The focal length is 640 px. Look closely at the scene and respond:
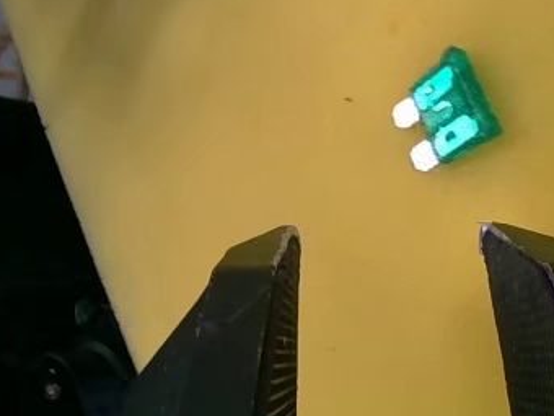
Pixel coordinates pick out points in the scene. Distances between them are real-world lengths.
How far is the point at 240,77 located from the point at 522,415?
0.114m

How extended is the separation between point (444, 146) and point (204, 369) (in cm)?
6.8

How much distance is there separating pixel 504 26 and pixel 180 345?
84mm

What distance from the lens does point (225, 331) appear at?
7.0 centimetres

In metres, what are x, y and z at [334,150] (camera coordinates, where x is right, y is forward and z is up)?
(0.013, 0.142, 0.013)

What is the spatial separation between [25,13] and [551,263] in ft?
0.889

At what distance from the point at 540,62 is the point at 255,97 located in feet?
0.251

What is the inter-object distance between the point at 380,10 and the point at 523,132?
0.147ft

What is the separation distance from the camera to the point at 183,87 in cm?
18.9

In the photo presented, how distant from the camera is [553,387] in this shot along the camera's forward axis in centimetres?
7.0

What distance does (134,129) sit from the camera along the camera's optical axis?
209 mm

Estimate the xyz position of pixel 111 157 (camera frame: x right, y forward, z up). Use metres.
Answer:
(-0.055, 0.219, 0.017)

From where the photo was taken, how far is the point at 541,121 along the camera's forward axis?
0.351 feet

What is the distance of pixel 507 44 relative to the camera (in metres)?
0.113

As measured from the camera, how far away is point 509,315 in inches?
3.46

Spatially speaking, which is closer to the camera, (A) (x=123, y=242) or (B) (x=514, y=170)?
(B) (x=514, y=170)

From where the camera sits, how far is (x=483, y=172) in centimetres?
11.5

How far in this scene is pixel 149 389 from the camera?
66 mm

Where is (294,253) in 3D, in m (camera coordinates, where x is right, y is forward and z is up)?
(0.003, 0.098, -0.007)
